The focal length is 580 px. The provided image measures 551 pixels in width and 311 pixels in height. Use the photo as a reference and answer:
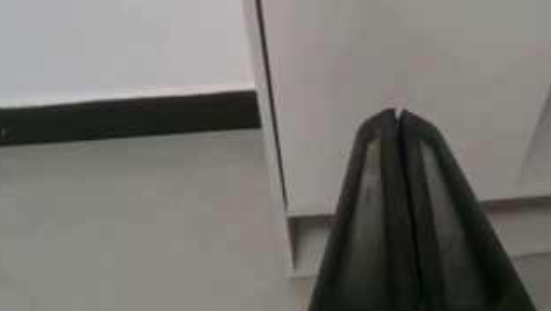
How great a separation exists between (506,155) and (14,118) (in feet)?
1.933

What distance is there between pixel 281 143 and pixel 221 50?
26.5 centimetres

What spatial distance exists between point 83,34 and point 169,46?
9.4 cm

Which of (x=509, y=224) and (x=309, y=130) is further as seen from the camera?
(x=509, y=224)

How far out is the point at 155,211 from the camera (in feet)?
2.335

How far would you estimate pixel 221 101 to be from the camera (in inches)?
28.99

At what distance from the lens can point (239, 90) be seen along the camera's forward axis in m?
0.733

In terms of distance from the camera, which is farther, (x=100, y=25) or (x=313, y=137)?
(x=100, y=25)

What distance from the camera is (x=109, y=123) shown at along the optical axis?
2.488 ft

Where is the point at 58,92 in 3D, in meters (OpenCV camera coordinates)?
(-0.262, -0.078, 0.735)

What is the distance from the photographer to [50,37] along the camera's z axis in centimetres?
68.3

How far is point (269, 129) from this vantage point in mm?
451

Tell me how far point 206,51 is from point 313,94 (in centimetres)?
29.9

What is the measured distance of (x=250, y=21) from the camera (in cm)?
37.6

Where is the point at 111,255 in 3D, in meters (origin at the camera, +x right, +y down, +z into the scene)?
(-0.186, 0.114, 0.685)

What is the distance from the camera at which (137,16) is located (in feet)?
2.179

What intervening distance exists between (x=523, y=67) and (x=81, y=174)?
55.3cm

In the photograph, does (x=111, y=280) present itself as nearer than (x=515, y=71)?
No

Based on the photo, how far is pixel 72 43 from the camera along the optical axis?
68.9cm

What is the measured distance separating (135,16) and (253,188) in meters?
0.240

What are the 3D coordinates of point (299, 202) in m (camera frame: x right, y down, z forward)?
(0.023, 0.043, 0.526)
